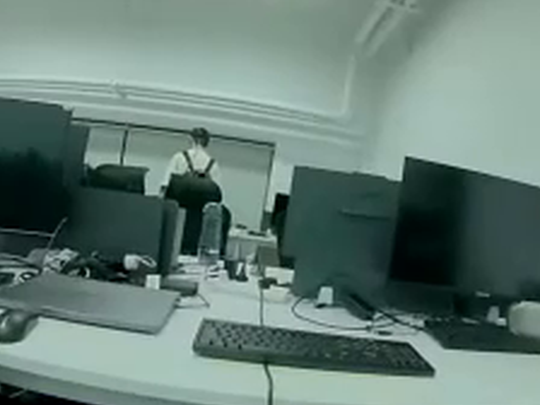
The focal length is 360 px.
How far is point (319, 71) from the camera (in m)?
3.58
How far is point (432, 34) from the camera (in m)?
2.75
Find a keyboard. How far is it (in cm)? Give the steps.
Pixel: (314, 348)
Opposite edges: (196, 337), (429, 364)
Apparent size = sqrt((429 - 196)^2 + (364 - 337)^2) = 235 px
Physical size ≈ 44.0 cm
Depth = focal length * physical size / apparent size = 360 * 44.0 / 235 = 67.4 cm
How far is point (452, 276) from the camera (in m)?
1.00
